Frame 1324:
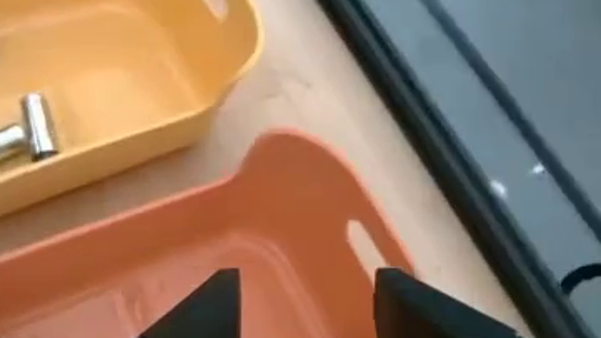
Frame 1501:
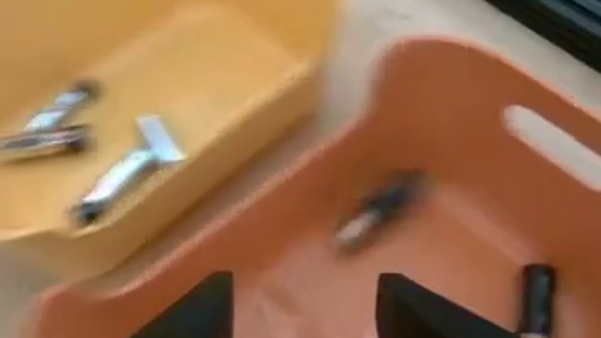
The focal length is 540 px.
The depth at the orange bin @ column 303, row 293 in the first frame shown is 273 mm.
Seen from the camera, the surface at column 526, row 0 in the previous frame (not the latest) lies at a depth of 2006 mm.
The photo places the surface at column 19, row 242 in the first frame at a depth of 247 mm.
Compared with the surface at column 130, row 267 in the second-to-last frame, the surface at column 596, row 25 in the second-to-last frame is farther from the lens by 1814 mm.
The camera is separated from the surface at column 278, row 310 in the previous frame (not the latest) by 269 mm.
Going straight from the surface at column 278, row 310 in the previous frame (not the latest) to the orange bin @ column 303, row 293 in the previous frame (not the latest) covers 15 mm.
